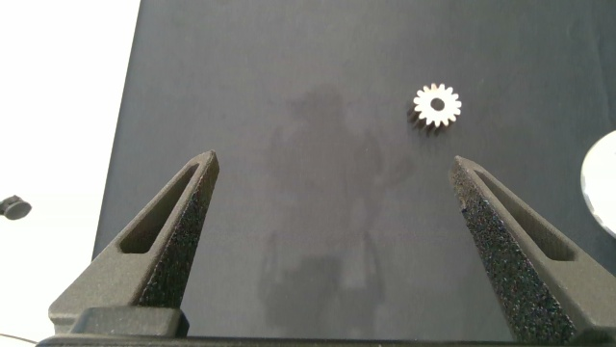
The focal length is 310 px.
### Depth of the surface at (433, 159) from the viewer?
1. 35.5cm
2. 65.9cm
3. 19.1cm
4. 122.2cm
1

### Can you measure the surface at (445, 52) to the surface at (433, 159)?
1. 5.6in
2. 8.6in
1

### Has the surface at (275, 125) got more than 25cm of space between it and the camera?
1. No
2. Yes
2

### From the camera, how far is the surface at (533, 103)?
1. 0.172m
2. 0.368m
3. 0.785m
2

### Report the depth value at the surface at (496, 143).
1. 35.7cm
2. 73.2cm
1

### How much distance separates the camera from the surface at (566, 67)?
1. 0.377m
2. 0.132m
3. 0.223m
1

